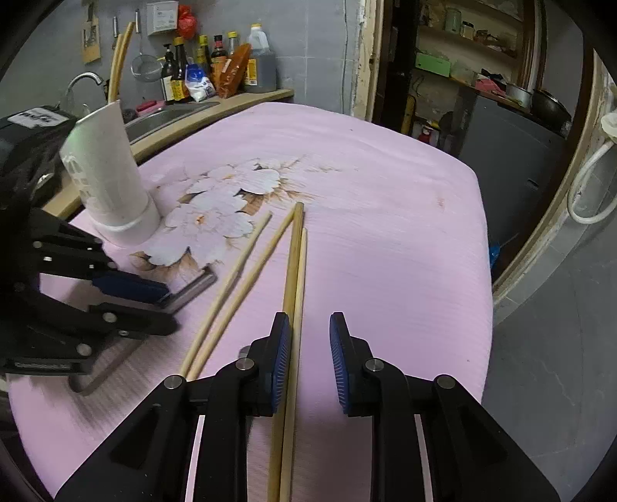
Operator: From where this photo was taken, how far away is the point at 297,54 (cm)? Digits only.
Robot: 53.2
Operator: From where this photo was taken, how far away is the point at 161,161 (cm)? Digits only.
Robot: 29.3
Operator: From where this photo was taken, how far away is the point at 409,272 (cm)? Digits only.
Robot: 16.2
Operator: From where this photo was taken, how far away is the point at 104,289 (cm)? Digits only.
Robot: 11.2
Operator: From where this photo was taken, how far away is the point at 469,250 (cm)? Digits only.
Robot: 17.6
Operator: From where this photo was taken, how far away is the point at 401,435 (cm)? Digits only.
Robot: 4.7
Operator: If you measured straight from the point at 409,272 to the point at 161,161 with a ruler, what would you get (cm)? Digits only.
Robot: 36.0
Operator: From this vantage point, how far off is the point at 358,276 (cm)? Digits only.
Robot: 16.2
